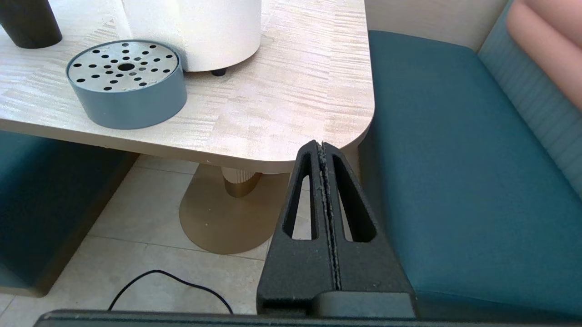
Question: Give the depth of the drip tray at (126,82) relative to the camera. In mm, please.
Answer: The drip tray at (126,82) sits about 318 mm away.

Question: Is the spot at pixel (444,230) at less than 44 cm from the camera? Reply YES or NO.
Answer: NO.

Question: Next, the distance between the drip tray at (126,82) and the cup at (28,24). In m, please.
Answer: Estimated: 0.239 m.

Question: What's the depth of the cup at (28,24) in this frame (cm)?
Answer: It's roughly 41.2 cm from the lens.

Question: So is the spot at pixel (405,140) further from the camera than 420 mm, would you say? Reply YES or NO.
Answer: YES.

